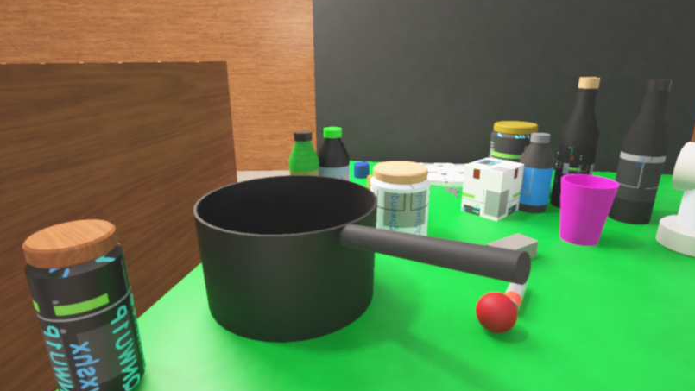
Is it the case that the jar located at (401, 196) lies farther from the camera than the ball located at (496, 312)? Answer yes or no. yes
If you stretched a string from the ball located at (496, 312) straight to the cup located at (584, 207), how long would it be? 0.284 m
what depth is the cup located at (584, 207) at 0.578 m
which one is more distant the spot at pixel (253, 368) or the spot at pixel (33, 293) the spot at pixel (253, 368)
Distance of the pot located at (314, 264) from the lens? 0.376 m
